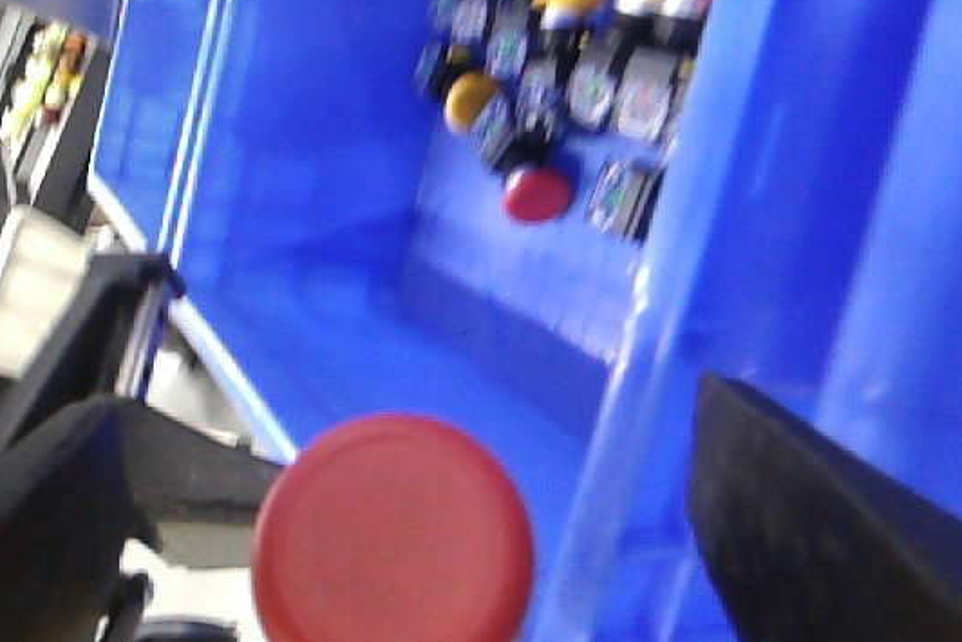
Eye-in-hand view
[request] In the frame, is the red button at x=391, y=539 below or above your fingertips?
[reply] The red button at x=391, y=539 appears below the fingertips in the frame.
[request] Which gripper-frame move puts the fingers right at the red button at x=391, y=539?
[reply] Move the gripper 0.002 metres to the left, 0.001 metres down and 0.015 metres back.
